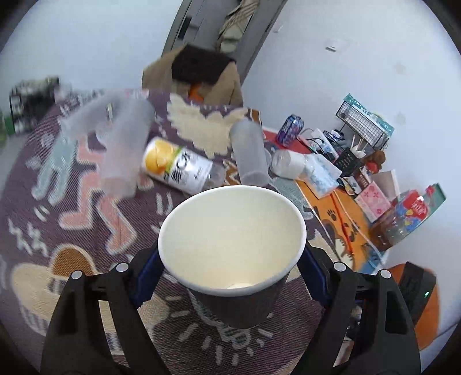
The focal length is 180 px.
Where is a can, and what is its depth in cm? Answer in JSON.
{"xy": [293, 125], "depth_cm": 54.5}
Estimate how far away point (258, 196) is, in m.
0.120
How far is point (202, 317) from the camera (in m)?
0.171
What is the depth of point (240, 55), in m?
1.419
